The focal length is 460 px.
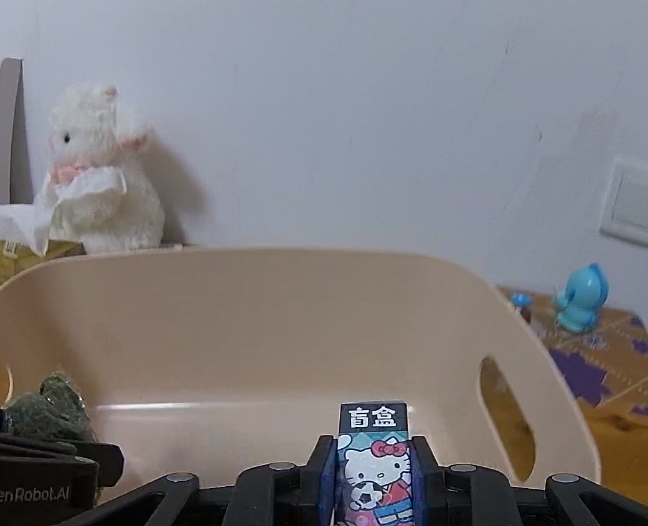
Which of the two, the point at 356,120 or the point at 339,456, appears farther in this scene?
the point at 356,120

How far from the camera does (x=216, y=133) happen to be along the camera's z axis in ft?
1.652

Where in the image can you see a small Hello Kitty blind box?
[375,463]

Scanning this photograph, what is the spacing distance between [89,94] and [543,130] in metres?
0.467

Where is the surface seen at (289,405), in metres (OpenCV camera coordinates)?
(-0.024, 0.093, 0.298)

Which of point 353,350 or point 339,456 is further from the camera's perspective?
point 353,350

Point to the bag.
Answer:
(48, 410)

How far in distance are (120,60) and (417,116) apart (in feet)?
1.173

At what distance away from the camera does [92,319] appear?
0.276 m

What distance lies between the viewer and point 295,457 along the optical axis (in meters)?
0.261

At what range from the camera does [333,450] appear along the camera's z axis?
0.384 feet

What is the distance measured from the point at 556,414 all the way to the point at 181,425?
0.754ft

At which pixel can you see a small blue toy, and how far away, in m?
(581,303), 0.394 m

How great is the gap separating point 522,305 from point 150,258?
1.102ft

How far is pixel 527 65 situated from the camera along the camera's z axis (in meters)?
0.394

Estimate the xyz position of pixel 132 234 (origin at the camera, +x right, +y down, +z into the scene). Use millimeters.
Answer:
(-211, -37, 482)

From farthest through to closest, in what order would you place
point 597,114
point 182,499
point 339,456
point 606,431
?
point 597,114, point 606,431, point 339,456, point 182,499

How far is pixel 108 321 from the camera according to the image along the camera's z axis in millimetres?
278

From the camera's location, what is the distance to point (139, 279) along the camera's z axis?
0.270m

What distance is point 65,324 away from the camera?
0.893ft
